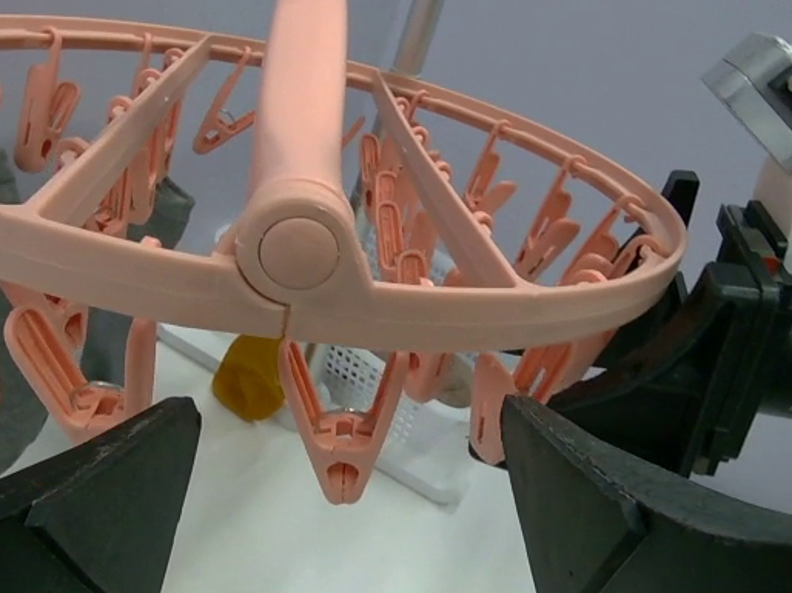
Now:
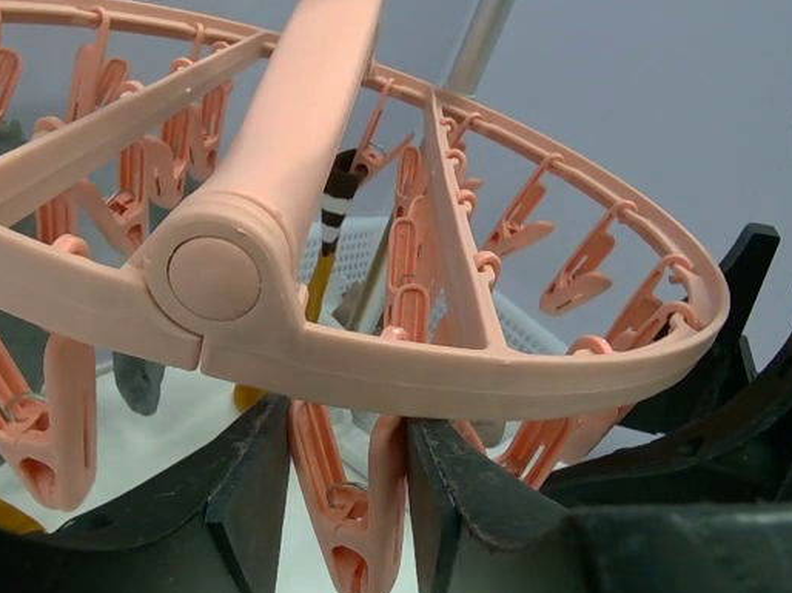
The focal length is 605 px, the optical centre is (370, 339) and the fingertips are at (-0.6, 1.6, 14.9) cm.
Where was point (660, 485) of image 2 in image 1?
[613, 407]
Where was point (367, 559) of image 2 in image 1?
[360, 468]
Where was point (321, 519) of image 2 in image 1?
[317, 444]
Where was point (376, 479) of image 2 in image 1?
[387, 404]
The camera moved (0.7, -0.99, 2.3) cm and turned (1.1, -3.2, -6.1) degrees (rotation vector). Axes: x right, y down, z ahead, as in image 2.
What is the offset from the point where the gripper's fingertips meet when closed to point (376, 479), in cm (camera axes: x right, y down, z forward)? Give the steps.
Same point in image 1: (387, 404)
Lens distortion: small
With the camera's turn undone = (387, 404) rotated by (-1.1, 3.2, 6.1) degrees = (413, 419)
Parallax in y = 419 - 479 = -60 px
Pixels from centre = 419 - 339 = 80 px
Depth = (focal length * move down - pixels from centre * move ahead) / parallax = (605 * (-0.99) - 80 * 2.3) / (-60) = (-598.95 - 184) / (-60) = -782.95 / (-60) = 13.0 cm
Right of the camera = (x - centre x) * depth / focal length = (376 - 370) * 13.0 / 605 = 0.1 cm
Down from the camera = (y - centre y) * depth / focal length = (479 - 339) * 13.0 / 605 = 3.0 cm
Offset = (right, down, depth) - fingertips = (0.1, 3.0, 13.0) - (-0.6, 1.6, 14.9) = (0.7, 1.4, -1.9) cm
Is that point where the fingertips would close? yes
